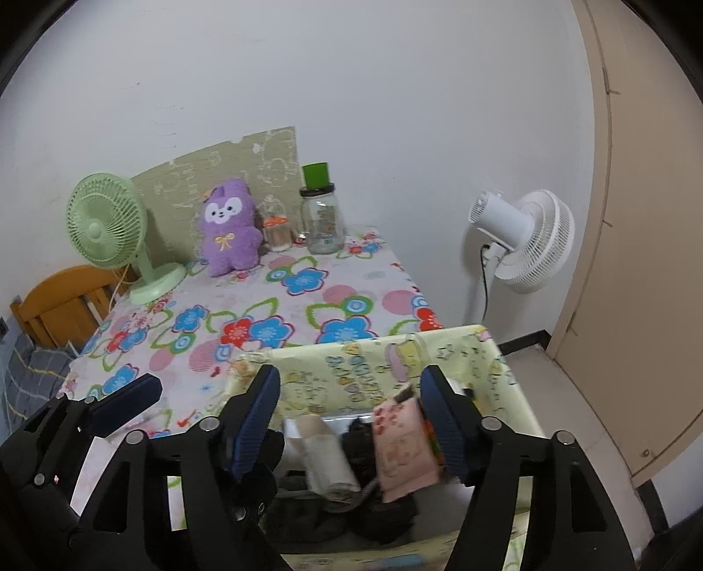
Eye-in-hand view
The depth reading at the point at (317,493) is 14.3 centimeters.
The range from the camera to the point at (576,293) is 85.1 centimeters.
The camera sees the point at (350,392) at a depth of 21.2 centimeters.
